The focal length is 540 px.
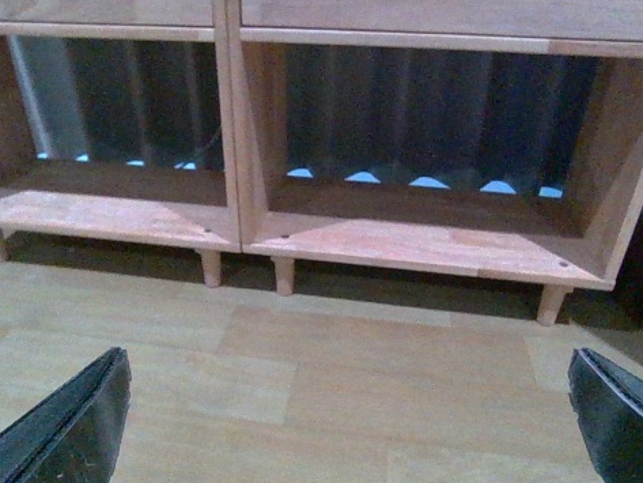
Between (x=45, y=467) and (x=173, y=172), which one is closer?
(x=45, y=467)

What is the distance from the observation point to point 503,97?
3.575 ft

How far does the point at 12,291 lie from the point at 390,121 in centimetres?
81.4

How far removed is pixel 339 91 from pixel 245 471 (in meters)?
0.756

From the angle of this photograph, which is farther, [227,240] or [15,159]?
[15,159]

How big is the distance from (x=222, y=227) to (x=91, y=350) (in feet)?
1.005

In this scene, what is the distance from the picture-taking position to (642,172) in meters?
0.766

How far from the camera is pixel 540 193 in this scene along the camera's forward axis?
1.126 meters

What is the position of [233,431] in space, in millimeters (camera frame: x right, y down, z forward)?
(-121, 260, 731)

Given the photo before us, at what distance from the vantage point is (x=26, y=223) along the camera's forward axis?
0.993 m

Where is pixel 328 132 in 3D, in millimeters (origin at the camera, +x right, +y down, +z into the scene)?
(14, -232, 1162)

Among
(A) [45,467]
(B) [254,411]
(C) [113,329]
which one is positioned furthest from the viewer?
(C) [113,329]

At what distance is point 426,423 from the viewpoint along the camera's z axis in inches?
29.70

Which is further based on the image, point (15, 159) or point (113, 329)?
point (15, 159)

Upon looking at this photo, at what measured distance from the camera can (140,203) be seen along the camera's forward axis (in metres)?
1.062

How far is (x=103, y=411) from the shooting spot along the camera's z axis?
8.7 cm

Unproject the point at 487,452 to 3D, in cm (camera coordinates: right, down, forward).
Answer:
(21.9, 27.9, 71.8)

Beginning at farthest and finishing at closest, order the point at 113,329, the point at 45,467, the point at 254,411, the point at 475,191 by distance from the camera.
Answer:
1. the point at 475,191
2. the point at 113,329
3. the point at 254,411
4. the point at 45,467

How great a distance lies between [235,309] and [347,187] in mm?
356

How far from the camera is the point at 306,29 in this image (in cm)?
72.7

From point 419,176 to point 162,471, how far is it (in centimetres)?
80.0

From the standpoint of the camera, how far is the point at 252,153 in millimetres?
882

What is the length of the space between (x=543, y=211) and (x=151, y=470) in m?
0.817
